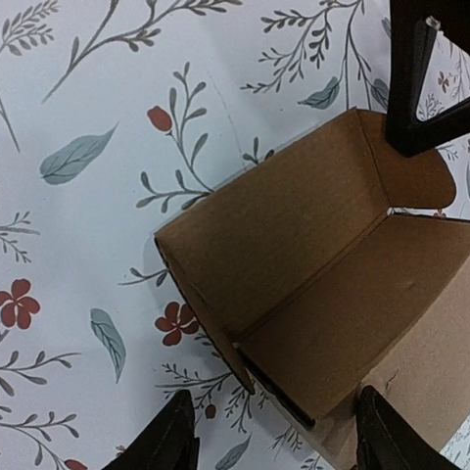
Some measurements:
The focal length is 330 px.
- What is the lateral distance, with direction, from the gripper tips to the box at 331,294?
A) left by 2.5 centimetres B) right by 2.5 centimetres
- B
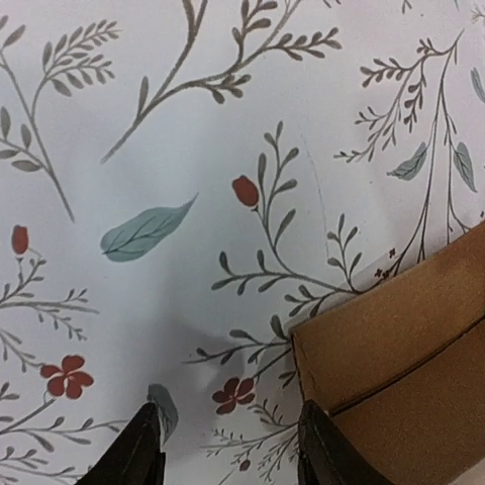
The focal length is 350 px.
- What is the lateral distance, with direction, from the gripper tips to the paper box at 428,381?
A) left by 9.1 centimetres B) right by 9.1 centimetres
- B
